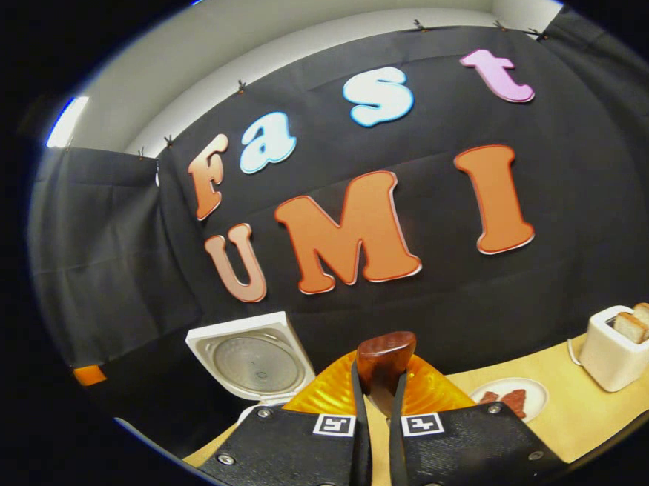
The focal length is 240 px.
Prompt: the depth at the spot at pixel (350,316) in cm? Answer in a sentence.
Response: I'd say 67.5 cm.

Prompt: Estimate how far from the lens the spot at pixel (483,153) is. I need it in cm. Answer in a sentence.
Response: The spot at pixel (483,153) sits about 46.5 cm away.

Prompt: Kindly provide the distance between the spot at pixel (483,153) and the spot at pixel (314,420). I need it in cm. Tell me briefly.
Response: Somewhere around 65.9 cm.

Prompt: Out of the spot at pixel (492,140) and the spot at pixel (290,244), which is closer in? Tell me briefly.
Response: The spot at pixel (492,140), by the look of it.

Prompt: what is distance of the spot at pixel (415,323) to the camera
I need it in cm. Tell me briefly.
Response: 59.6 cm or so.

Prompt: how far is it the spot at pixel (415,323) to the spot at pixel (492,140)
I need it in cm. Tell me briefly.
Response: Best guess: 61.3 cm.

